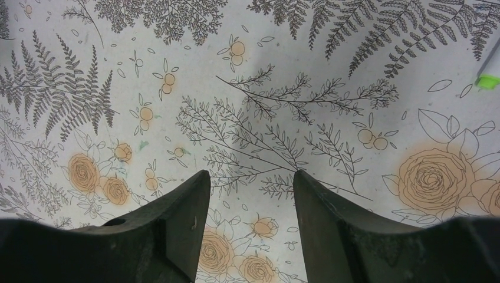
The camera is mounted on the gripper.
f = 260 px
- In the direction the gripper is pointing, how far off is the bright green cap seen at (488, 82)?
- 0.031 m
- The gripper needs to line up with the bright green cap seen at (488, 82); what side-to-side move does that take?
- 0.127 m right
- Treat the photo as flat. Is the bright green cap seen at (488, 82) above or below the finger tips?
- above
